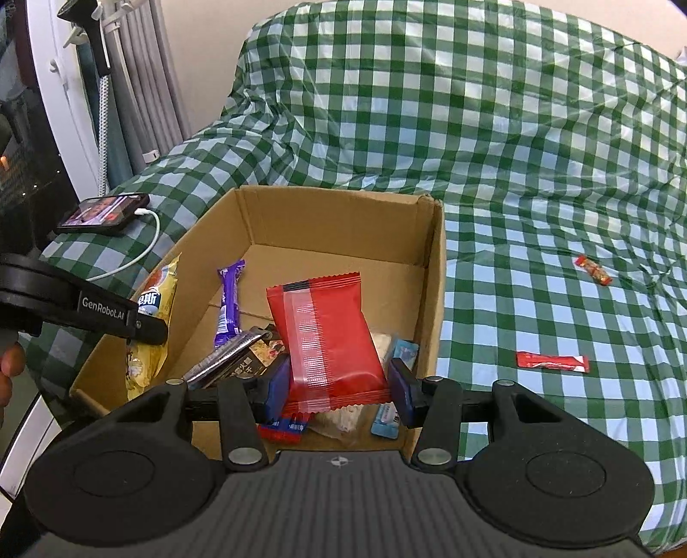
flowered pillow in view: no
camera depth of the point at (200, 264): 14.2 in
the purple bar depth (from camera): 13.8 in
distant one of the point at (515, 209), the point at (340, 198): the point at (515, 209)
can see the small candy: yes
